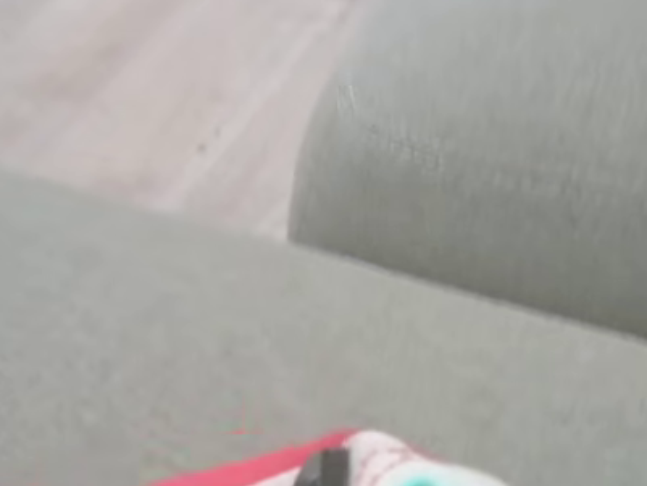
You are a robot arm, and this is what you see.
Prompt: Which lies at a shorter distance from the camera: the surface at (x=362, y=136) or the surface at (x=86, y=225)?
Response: The surface at (x=86, y=225) is closer.

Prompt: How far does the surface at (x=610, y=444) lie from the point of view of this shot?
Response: 214 mm.

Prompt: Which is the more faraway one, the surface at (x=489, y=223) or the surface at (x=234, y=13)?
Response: My answer is the surface at (x=234, y=13).

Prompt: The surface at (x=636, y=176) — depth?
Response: Maybe 347 mm.

